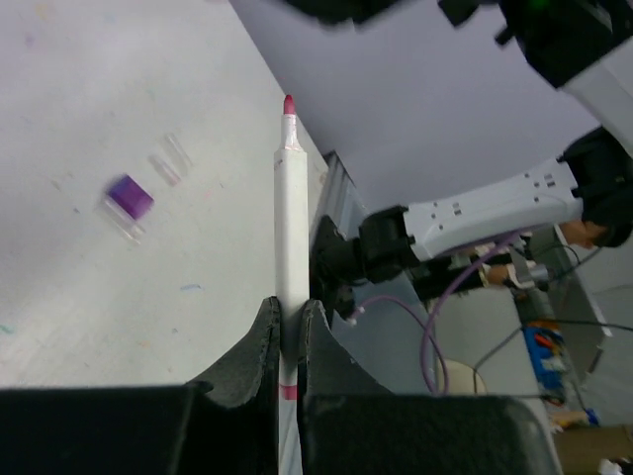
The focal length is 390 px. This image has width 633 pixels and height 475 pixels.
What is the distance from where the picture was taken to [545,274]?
88.0 cm

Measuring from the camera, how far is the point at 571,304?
0.797 meters

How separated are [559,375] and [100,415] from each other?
9.589 ft

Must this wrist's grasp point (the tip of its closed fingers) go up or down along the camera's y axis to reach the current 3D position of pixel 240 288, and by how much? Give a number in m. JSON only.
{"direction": "down", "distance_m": 0.027}

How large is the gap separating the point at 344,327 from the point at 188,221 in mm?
308

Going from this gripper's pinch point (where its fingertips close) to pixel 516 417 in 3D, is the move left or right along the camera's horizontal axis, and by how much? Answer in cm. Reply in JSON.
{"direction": "right", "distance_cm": 2.5}

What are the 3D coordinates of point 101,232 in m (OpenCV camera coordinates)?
(-0.168, -0.007, 0.291)

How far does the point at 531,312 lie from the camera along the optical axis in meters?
2.756

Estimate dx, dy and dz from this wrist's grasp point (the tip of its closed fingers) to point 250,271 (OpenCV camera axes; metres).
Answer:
(-0.074, 0.011, 0.293)

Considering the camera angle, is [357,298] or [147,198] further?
[357,298]

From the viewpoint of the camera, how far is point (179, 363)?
31.8 cm

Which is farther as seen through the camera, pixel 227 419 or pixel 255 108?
pixel 255 108

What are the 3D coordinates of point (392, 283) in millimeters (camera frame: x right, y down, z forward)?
(155, 95, 860)

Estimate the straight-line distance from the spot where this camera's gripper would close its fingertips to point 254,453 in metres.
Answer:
0.093

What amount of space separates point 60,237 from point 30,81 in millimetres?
119

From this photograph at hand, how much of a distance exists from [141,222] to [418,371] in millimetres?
700

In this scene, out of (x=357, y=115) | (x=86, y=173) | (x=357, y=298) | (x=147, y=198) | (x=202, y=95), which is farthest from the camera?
(x=357, y=115)

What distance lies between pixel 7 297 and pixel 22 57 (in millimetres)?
176

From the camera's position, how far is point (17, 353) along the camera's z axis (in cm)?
22.1

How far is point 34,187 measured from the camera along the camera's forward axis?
0.257m

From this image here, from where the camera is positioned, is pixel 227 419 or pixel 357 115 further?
pixel 357 115

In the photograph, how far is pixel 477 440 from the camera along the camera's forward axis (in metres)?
0.031

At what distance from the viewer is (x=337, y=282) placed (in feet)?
1.863

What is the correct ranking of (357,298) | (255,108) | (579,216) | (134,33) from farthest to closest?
(357,298) > (255,108) > (579,216) > (134,33)

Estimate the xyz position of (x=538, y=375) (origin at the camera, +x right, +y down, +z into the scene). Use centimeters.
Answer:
(137.5, 85.9, 243.2)

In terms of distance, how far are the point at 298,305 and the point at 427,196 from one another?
28.90 inches

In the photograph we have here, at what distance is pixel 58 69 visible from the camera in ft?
0.981
